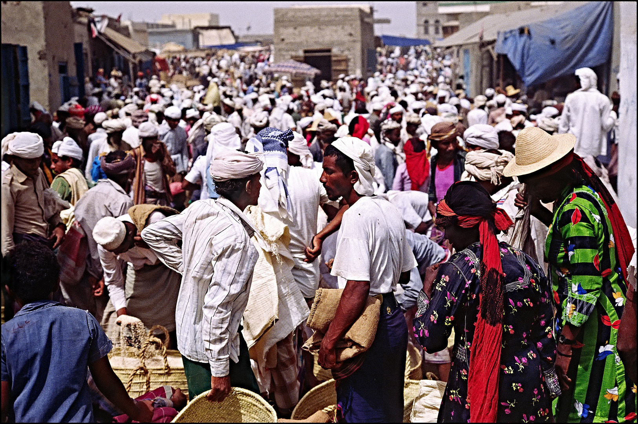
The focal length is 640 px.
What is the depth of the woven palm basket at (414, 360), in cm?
405.5
